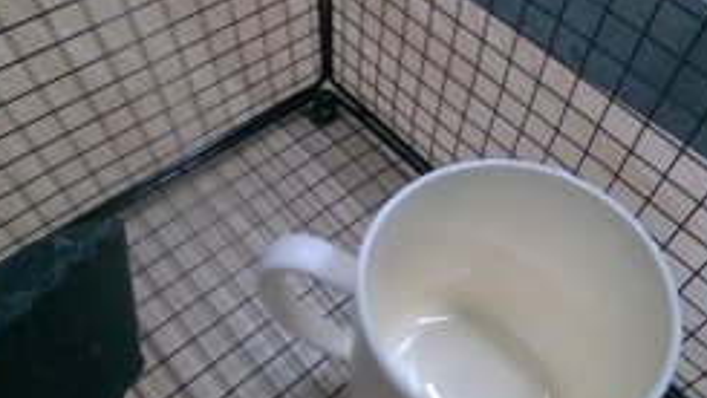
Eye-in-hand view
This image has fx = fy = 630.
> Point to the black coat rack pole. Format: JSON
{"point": null}
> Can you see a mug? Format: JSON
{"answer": true}
